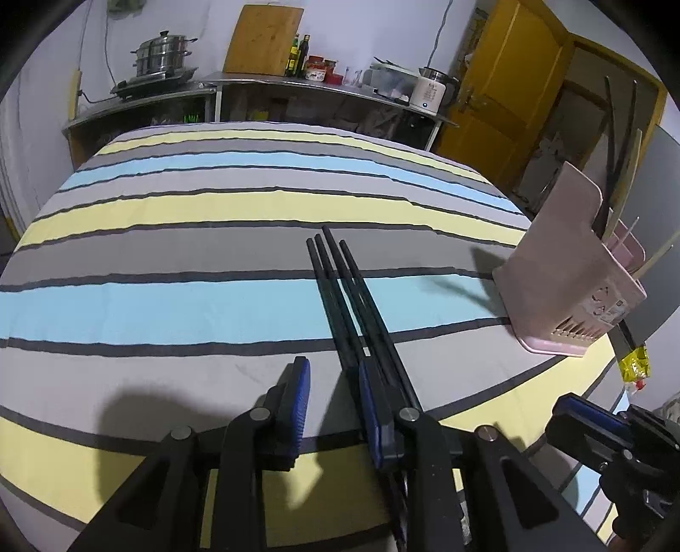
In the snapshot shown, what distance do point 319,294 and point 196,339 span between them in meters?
0.078

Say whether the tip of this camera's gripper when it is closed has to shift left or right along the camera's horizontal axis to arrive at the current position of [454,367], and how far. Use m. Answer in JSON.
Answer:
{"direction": "right", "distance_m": 0.074}

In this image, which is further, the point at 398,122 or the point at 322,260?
the point at 398,122

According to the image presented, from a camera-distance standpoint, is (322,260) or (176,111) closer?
(322,260)

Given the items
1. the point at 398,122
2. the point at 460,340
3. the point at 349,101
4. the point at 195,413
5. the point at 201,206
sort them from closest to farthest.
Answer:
1. the point at 195,413
2. the point at 460,340
3. the point at 201,206
4. the point at 349,101
5. the point at 398,122

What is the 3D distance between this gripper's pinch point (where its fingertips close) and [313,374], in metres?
0.013

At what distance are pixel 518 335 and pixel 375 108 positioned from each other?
1.429 metres

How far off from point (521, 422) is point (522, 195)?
148.42 inches

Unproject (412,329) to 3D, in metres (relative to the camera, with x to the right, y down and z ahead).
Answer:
(0.047, 0.020, 0.159)

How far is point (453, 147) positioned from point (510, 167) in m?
0.636

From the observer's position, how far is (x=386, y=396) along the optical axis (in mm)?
89

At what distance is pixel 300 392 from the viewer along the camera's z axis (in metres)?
0.096

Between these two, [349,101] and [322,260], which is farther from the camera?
[349,101]

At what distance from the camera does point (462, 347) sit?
159 millimetres

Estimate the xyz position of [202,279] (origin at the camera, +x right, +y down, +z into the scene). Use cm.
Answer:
(-8.2, -1.1, 14.5)

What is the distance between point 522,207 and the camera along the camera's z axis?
8.785 ft

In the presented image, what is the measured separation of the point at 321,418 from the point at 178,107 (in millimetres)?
1183

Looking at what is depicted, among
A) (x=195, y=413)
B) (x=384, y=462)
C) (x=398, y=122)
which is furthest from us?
(x=398, y=122)

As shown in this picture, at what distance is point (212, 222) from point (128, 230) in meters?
0.074

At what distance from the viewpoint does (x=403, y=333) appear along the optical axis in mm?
155

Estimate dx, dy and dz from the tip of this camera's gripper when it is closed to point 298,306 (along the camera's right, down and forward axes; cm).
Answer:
(-2.2, -2.9, 2.0)

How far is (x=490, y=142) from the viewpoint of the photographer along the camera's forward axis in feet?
3.976

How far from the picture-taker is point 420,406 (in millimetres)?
127

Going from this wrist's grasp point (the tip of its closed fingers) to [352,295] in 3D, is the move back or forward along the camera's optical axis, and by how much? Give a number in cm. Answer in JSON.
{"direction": "forward", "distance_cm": 3.4}

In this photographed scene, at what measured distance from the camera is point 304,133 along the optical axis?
0.348 meters

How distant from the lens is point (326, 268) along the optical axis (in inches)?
6.84

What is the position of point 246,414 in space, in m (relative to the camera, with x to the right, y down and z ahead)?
(-0.030, 0.040, 0.078)
